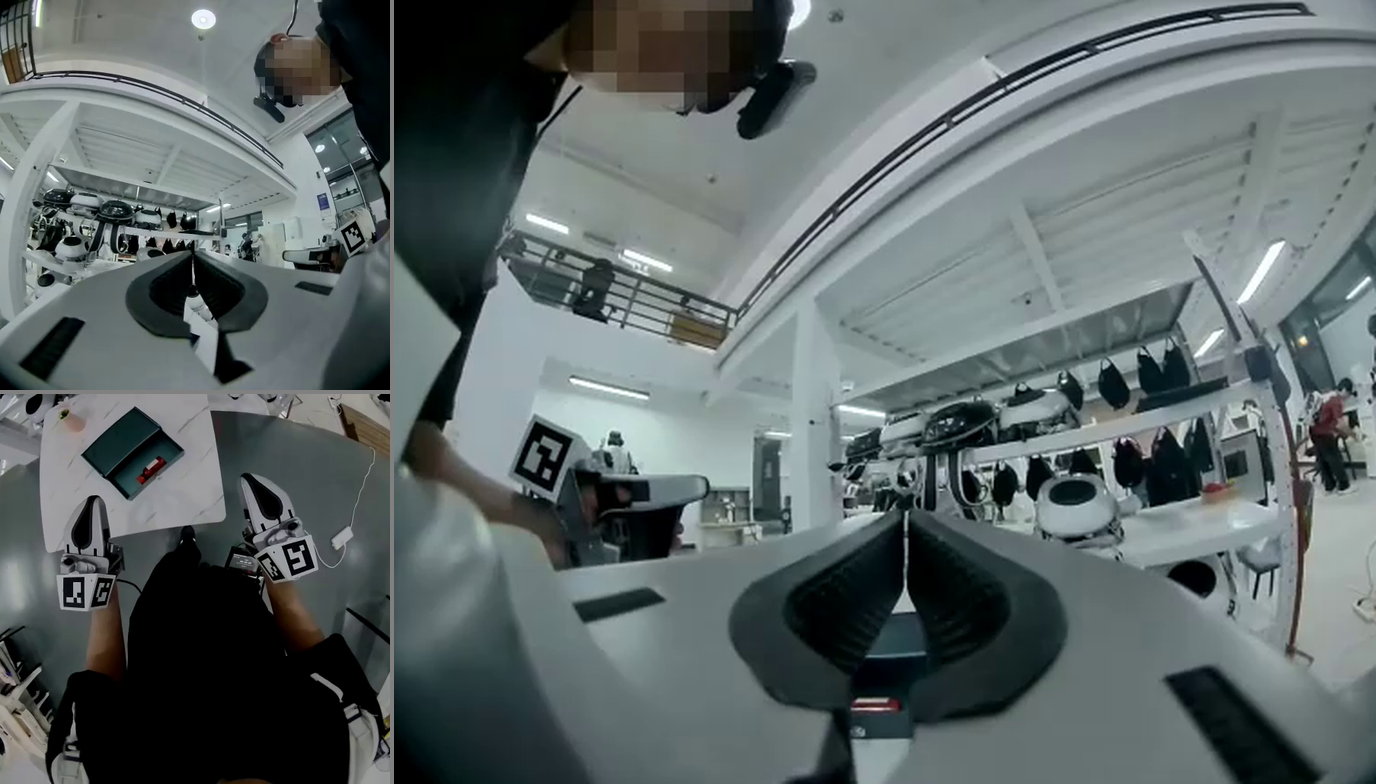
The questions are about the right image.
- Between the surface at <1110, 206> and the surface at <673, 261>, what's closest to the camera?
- the surface at <1110, 206>
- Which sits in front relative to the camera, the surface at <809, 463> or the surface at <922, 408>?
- the surface at <809, 463>
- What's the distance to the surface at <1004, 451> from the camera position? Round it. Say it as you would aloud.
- ninety-one centimetres
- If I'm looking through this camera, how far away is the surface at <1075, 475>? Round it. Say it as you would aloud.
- ninety-five centimetres
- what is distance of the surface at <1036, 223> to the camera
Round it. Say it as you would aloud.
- one hundred fifty-three centimetres
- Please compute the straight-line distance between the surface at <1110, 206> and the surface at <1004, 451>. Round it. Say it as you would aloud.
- one hundred ninety centimetres
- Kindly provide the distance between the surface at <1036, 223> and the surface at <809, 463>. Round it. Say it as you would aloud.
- two hundred fourteen centimetres
